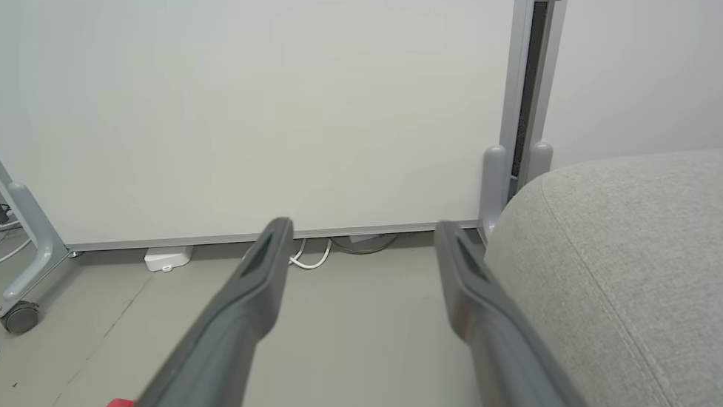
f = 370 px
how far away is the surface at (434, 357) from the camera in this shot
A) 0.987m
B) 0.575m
B
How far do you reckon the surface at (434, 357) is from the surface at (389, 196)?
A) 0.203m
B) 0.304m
B
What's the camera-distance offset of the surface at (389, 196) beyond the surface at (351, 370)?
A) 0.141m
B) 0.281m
A
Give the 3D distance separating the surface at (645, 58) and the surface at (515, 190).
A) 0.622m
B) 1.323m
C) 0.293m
C
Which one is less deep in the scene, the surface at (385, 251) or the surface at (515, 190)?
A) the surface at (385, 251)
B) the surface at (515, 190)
B
